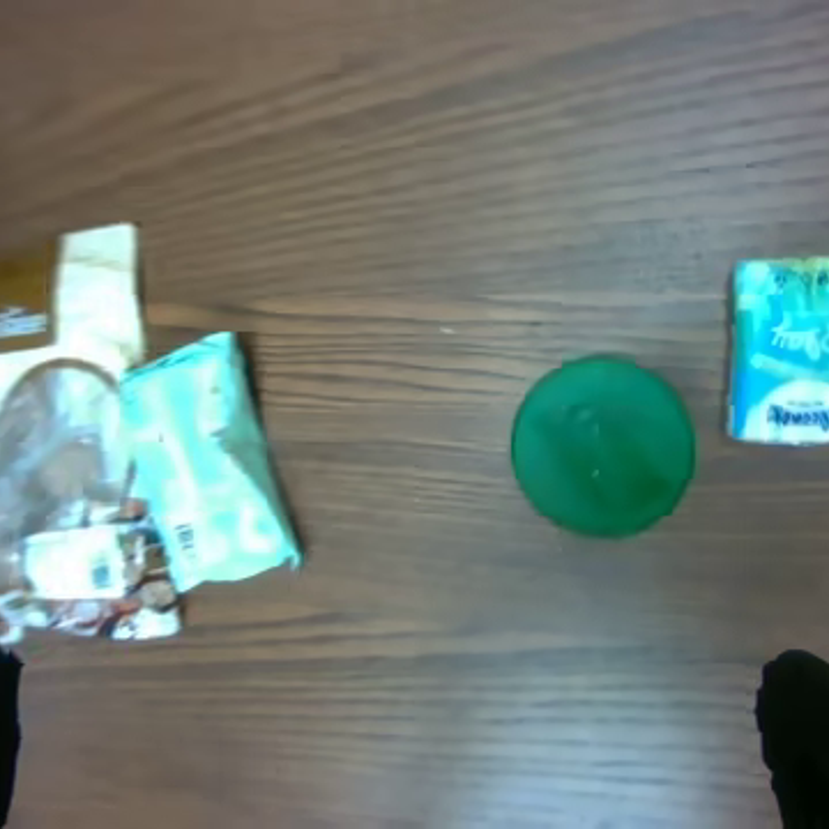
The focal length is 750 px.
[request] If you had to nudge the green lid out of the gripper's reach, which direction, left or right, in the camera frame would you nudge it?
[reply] right
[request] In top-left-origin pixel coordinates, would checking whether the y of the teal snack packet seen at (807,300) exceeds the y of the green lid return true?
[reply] no
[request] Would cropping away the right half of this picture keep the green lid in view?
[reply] no
